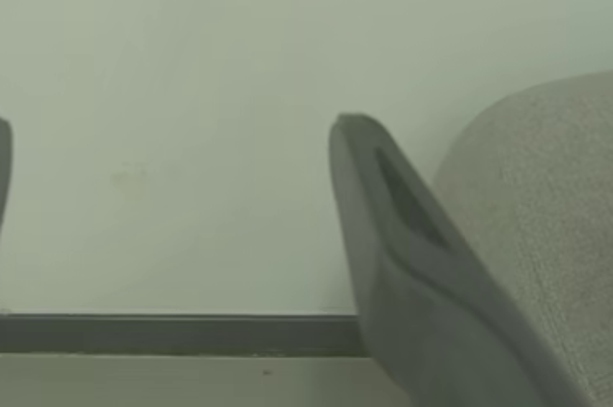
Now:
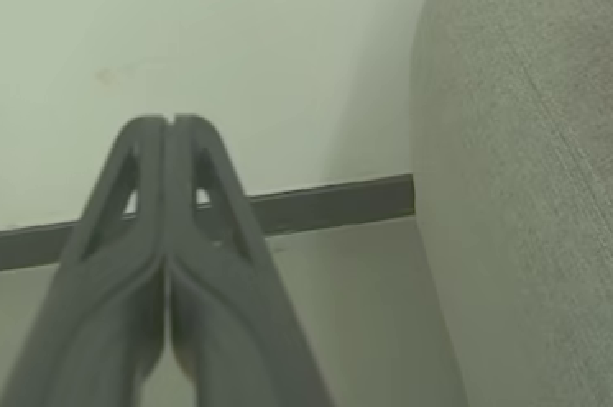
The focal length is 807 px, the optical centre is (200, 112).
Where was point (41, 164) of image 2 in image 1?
[43, 251]
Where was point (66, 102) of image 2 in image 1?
[79, 200]
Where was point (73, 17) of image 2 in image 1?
[98, 121]
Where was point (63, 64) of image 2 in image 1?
[82, 164]
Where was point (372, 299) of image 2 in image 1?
out of view
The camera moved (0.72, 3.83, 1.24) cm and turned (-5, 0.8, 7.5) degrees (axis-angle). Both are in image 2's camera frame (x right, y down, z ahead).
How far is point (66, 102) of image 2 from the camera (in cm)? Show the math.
In image 1: (79, 200)
Lens distortion: small
With the camera's turn undone = (79, 200) rotated by (5, -0.8, -7.5) degrees = (76, 145)
Disparity in y = 145 - 102 = 43 px
Pixels from centre = 145 - 112 = 33 px
Depth = (focal length * move down - pixels from centre * move ahead) / disparity = (807 * 3.83 - 33 * 1.24) / 43 = (3090.81 - 40.92) / 43 = 3049.89 / 43 = 70.9 cm
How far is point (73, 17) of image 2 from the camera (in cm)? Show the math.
In image 1: (98, 121)
Lens distortion: small
With the camera's turn undone = (98, 121) rotated by (5, -0.8, -7.5) degrees = (84, 65)
Disparity in y = 65 - 17 = 48 px
Pixels from centre = 65 - 112 = -47 px
Depth = (focal length * move down - pixels from centre * move ahead) / disparity = (807 * 3.83 - (-47) * 1.24) / 48 = (3090.81 - (-58.28)) / 48 = 3149.09 / 48 = 65.6 cm
